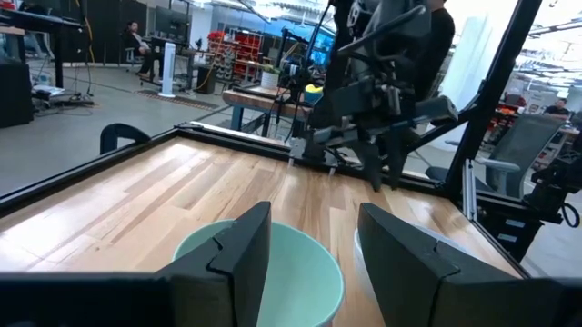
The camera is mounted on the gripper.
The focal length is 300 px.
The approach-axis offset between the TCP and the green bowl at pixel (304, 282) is six inches.
